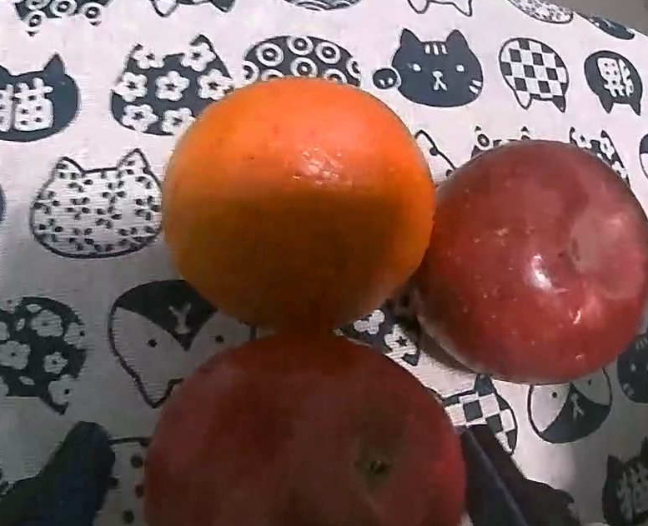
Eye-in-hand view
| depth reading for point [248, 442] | 0.084 m. |
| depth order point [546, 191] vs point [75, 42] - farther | Point [75, 42]. |
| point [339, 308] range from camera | 0.118 m. |
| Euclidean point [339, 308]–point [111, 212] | 0.078 m. |
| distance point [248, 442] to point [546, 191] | 0.090 m. |
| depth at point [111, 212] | 0.145 m. |
